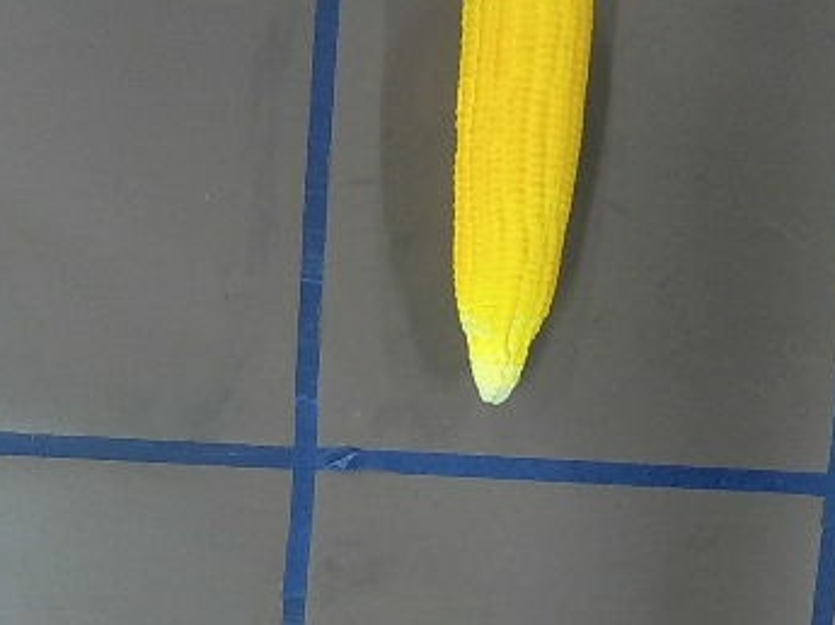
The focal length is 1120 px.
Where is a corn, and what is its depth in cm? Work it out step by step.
Location: (528, 8)
Edges: (456, 157), (577, 164)
Size in pixels = √((577 − 456)² + (164 − 157)²) = 121 px
Real size ≈ 4.7 cm
Depth = focal length × real size / size in pixels = 1120 × 4.7 / 121 = 43.5 cm
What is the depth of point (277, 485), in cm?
49.3
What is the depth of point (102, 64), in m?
0.471
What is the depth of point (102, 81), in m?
0.472
